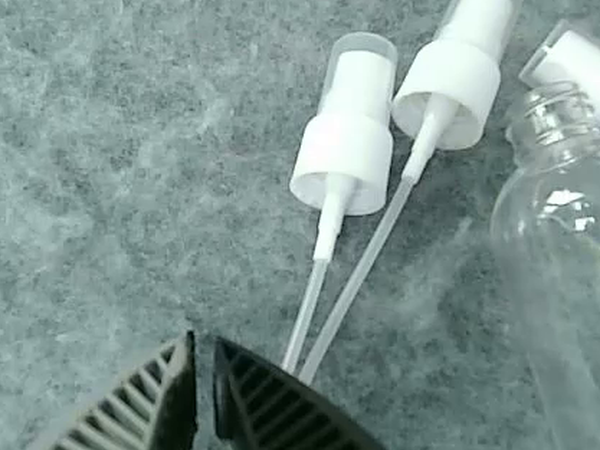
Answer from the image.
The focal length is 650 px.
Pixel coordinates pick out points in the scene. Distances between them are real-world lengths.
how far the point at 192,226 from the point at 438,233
2.3 inches
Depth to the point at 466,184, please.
6.3 inches
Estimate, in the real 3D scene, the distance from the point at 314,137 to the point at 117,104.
2.1 inches
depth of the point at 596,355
5.8 inches
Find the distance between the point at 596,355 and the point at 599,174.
1.7 inches
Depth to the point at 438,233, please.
6.1 inches
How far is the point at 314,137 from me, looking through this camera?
5.8 inches
